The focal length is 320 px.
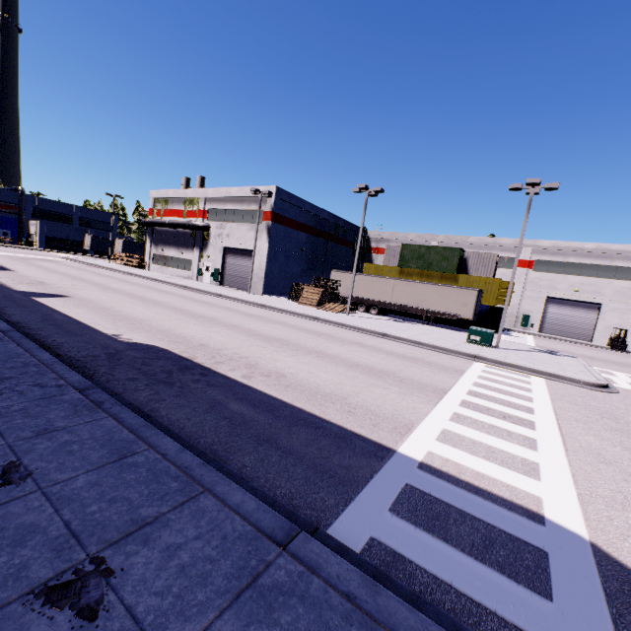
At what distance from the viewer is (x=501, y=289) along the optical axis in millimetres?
30906

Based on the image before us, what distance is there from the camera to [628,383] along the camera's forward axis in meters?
16.4

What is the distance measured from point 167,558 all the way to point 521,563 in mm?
4067

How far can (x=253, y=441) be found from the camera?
5.64 m

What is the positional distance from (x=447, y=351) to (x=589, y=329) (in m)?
30.3

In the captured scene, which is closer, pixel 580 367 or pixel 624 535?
pixel 624 535

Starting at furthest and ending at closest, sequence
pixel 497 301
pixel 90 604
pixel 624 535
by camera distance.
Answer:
1. pixel 497 301
2. pixel 624 535
3. pixel 90 604

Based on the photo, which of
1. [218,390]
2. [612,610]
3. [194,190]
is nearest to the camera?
[612,610]

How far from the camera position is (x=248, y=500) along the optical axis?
3.80 m

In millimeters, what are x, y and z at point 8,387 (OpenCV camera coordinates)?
(-5510, 1300, 5660)

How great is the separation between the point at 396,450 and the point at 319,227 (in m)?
35.9

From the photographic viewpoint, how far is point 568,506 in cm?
513

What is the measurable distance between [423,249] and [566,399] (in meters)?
25.5

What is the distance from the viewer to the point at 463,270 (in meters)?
34.8

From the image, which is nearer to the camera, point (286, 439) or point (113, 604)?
point (113, 604)

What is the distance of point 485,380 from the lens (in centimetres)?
1252

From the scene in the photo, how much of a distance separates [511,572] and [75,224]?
8893 centimetres

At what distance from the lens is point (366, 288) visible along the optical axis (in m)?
33.7

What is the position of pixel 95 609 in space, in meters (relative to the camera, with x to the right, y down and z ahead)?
(-1.71, 2.29, 2.45)

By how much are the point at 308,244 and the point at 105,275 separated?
21.3 meters

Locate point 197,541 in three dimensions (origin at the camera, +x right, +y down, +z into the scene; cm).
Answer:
(-119, 228, 317)

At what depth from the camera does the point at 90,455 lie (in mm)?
4199

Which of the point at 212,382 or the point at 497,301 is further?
the point at 497,301
